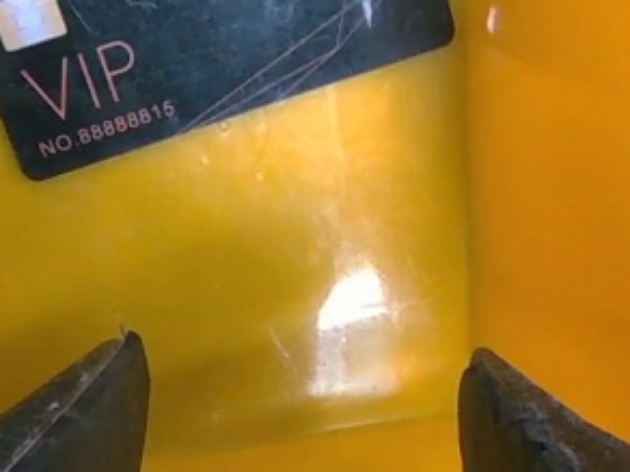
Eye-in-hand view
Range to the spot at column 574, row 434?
About 10.1 centimeters.

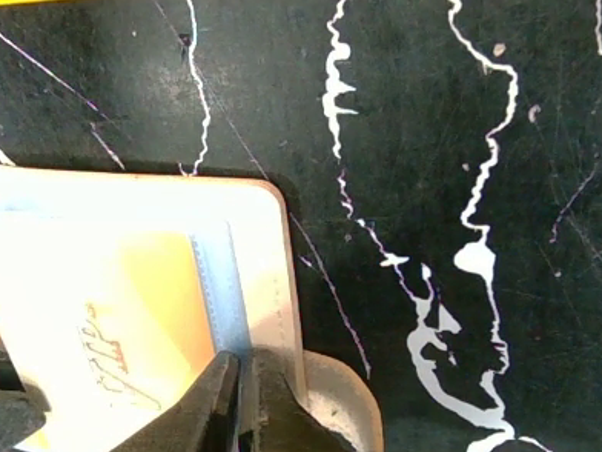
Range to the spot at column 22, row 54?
About 13.4 centimeters.

